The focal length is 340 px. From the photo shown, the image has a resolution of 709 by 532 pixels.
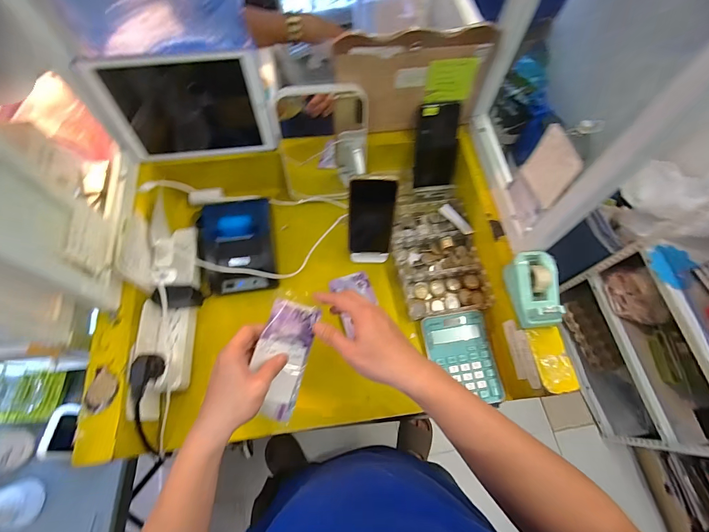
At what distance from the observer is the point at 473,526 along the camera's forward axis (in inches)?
11.63

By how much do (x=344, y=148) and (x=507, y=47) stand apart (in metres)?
0.344

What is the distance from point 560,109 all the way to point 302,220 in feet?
5.960

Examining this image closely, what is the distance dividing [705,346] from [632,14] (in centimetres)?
128.0

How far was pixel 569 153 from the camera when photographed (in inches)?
16.02

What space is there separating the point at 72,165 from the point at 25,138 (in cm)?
8.9

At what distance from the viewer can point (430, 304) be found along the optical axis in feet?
1.955

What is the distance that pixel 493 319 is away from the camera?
1.908 ft

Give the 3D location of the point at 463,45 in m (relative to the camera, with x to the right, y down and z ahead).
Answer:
(0.162, -0.327, 0.509)

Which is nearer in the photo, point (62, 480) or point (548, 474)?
point (548, 474)

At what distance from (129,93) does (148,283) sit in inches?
15.23

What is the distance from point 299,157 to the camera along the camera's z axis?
87.2 cm

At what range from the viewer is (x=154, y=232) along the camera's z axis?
1.775 ft

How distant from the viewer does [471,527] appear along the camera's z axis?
0.291 metres

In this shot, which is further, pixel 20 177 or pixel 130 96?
pixel 130 96

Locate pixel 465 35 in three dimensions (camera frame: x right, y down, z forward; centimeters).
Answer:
(16.0, -33.2, 49.6)

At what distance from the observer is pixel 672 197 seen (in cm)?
104.8

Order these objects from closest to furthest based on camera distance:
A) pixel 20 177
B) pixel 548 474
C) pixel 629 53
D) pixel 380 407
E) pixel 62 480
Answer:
pixel 548 474 → pixel 20 177 → pixel 380 407 → pixel 62 480 → pixel 629 53

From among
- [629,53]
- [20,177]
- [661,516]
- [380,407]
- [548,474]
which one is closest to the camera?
[548,474]

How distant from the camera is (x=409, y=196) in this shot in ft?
2.218

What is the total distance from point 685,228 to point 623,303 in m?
0.318

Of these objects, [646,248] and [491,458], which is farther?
[646,248]

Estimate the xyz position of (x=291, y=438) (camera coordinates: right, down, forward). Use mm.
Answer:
(-234, 633, 1266)
